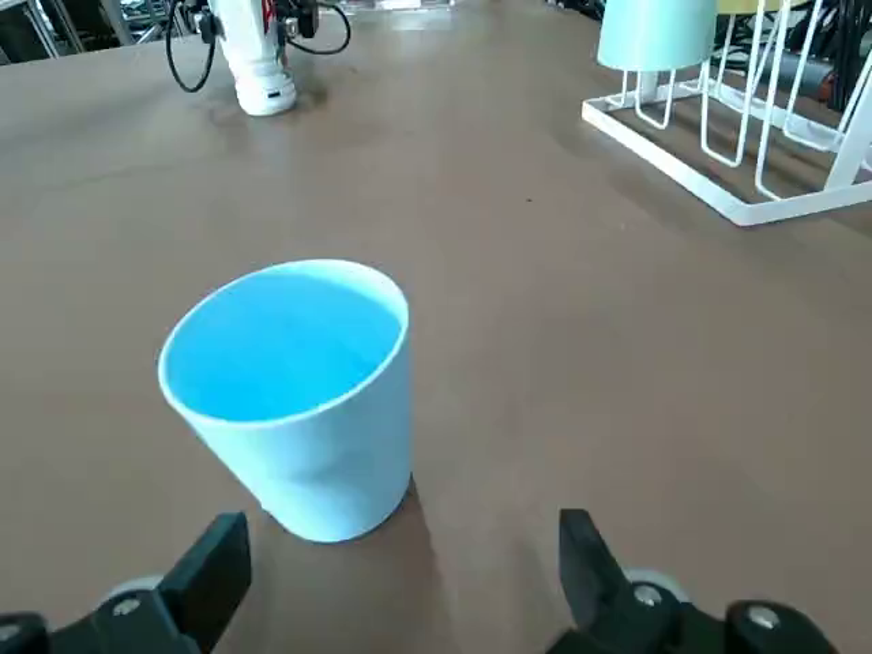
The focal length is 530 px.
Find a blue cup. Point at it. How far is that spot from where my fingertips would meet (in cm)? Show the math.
Where the fingertips would meet: at (408, 514), depth: about 15.6 cm
Blue cup: at (282, 368), depth: about 20.3 cm
Ahead = object depth - fingertip depth = 20.3 - 15.6 = 4.7 cm
Right of the fingertips: about -5.1 cm
Down from the fingertips: about -4.0 cm
Distance = sqrt(ahead^2 + right^2 + down^2) = sqrt(4.7^2 + (-5.1)^2 + (-4.0)^2) = 8.0 cm
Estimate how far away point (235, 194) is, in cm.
44.5
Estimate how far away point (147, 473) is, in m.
0.230
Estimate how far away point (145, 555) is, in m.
0.201
